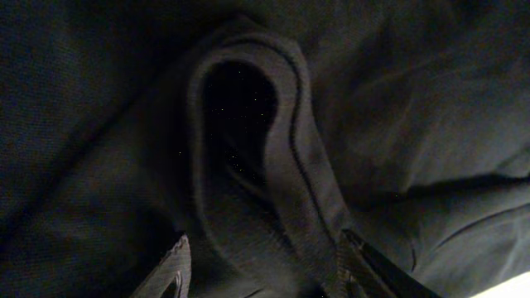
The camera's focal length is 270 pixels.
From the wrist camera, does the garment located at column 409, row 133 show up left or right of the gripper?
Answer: That's right.
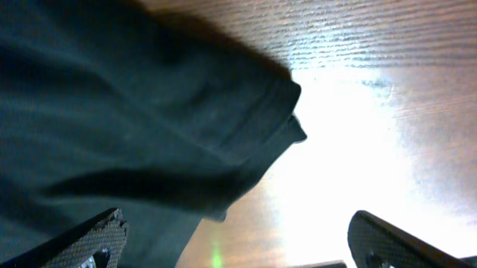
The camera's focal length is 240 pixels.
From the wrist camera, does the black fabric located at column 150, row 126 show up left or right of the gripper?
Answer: That's left.
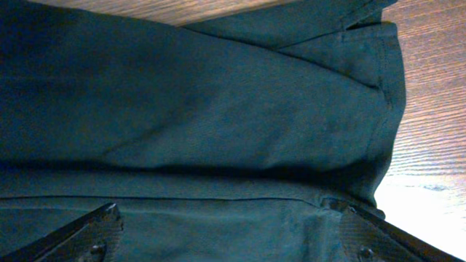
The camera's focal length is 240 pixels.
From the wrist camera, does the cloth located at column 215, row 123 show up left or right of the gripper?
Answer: That's left.
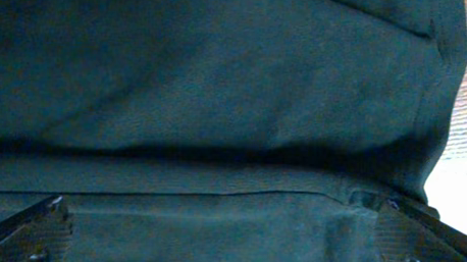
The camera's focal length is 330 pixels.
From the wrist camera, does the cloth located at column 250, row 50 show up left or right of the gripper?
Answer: That's right.
